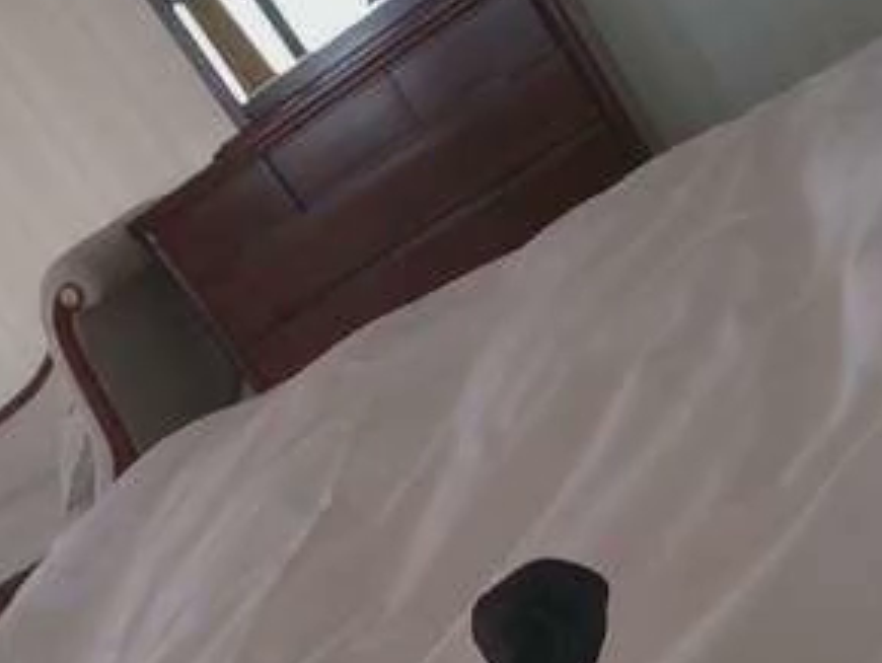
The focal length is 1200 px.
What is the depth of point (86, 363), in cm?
275.9
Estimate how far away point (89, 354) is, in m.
2.77
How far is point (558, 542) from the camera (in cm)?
58.9
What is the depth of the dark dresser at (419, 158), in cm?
285.7
